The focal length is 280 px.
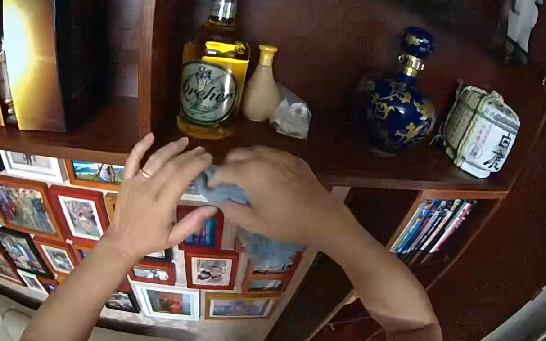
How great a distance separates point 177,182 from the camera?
11.07 inches

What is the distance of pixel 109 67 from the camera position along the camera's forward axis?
0.413 meters

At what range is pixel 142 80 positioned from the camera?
270 millimetres

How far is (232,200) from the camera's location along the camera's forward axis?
27.8 cm

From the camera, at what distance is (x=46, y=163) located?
496 millimetres

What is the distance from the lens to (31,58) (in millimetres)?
249

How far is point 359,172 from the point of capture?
490mm

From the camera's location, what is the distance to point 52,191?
55.1 centimetres

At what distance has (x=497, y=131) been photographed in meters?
0.433

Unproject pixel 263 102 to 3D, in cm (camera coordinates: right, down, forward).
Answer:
(-1.6, -11.5, 45.7)

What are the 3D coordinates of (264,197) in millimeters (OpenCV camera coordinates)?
(-8, 25, 253)

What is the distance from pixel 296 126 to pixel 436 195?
303 millimetres

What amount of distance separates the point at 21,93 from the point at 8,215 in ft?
2.028

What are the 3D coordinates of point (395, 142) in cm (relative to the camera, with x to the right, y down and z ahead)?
(21.6, -4.7, 45.0)

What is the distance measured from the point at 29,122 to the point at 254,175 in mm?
366
